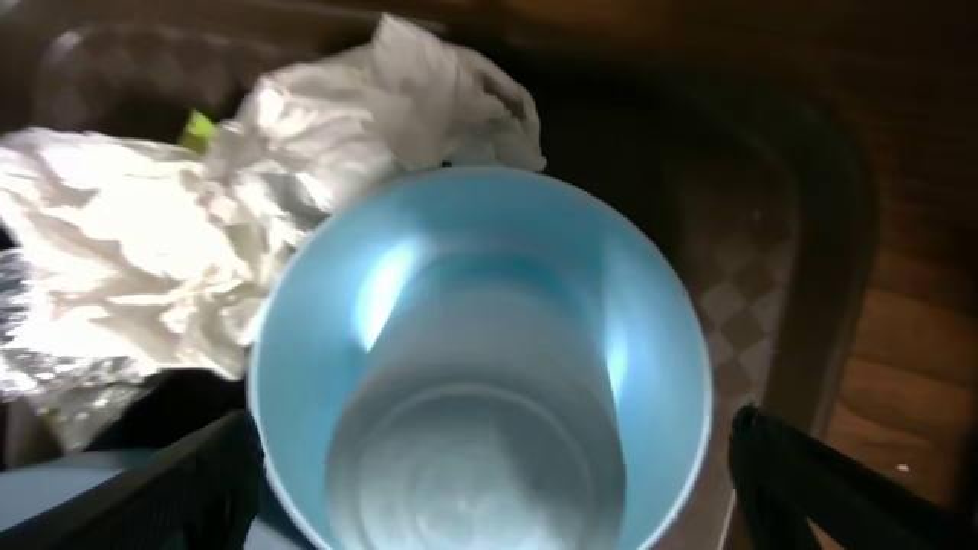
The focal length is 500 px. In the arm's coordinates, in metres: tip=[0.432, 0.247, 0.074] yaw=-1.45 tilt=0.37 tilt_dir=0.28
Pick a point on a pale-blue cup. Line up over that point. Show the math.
Pale-blue cup: pixel (476, 413)
Going straight down, the gripper lands at: (483, 454)
Offset right in the picture ≈ -0.001 m
Offset up in the picture ≈ 0.011 m
Picture right, in the arm's axes = (cos(yaw), sin(yaw)) = (cos(-1.45), sin(-1.45)) = (0.121, -0.993)
Picture up, in the arm's axes = (-sin(yaw), cos(yaw)) = (0.993, 0.121)
Move = offset right × picture right + offset up × picture up = -0.001 × (0.121, -0.993) + 0.011 × (0.993, 0.121) = (0.011, 0.002) m
Target = tip + move = (0.432, 0.247) + (0.011, 0.002) = (0.443, 0.249) m
Distance to move = √(0.011² + 0.002²) = 0.011 m
Lined up to begin with (within 0.02 m)? 0.011 < 0.02, so yes
